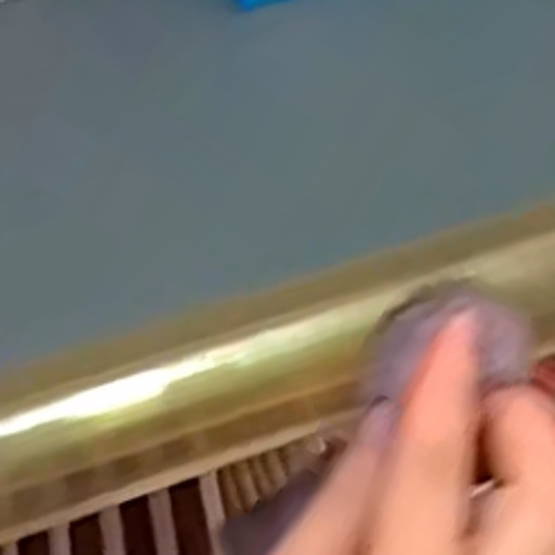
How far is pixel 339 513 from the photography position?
345mm

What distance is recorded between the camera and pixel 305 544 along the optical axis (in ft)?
1.138

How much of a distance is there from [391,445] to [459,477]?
20mm

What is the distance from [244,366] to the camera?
0.353 meters

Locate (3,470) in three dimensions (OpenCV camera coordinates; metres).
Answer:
(-0.073, 0.052, 0.343)

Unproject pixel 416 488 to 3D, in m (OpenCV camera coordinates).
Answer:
(0.036, 0.055, 0.332)

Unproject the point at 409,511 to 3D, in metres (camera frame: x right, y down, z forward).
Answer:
(0.034, 0.060, 0.330)

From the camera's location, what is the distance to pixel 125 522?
1.768 feet

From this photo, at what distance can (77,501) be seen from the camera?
35.7 cm

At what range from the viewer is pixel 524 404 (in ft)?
1.134

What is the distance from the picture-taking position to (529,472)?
13.24 inches

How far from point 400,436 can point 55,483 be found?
9.6cm

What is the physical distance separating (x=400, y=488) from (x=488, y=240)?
7.4 cm

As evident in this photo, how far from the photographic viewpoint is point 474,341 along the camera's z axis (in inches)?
13.53

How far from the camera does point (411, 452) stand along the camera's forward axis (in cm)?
33.5
